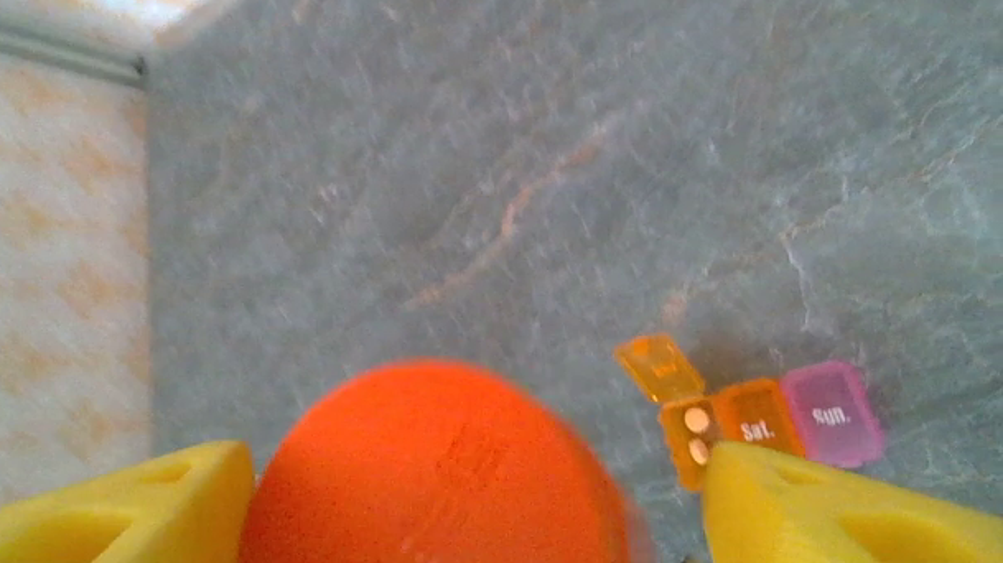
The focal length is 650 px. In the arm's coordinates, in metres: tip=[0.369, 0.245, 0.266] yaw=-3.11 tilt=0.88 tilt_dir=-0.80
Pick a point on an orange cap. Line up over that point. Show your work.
Orange cap: at (430, 501)
Spot straight below the gripper: (485, 473)
Gap right in the image: about 0.003 m
Gap up in the image: about -0.001 m
Image right, in the arm's axes = (cos(yaw), sin(yaw)) = (cos(-3.11), sin(-3.11)) = (-1.000, -0.032)
Image up, in the arm's axes = (-sin(yaw), cos(yaw)) = (0.032, -1.000)
Move = gap right * image right + gap up * image up = 0.003 * (-1.000, -0.032) + (-0.001) * (0.032, -1.000) = (-0.003, 0.001) m
Target = tip + move = (0.369, 0.245) + (-0.003, 0.001) = (0.366, 0.246) m
Distance to move = sqrt((-0.003)^2 + 0.001^2) = 0.003 m
Already lined up (within 0.02 m)? 0.003 < 0.02, so yes
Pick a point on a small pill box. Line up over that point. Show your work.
Small pill box: at (825, 394)
Spot straight below the gripper: (485, 473)
Gap right in the image: about 0.000 m
Gap up in the image: about -0.005 m (measured parallel to the ground, though from here the point appears above the landing spot)
Image right, in the arm's axes = (cos(yaw), sin(yaw)) = (cos(-3.11), sin(-3.11)) = (-1.000, -0.032)
Image up, in the arm's axes = (-sin(yaw), cos(yaw)) = (0.032, -1.000)
Move = gap right * image right + gap up * image up = 0.000 * (-1.000, -0.032) + (-0.005) * (0.032, -1.000) = (0.000, 0.005) m
Target = tip + move = (0.369, 0.245) + (0.000, 0.005) = (0.369, 0.250) m
Distance to move = sqrt(0.000^2 + 0.005^2) = 0.005 m
Already lined up (within 0.02 m)? 0.005 < 0.02, so yes
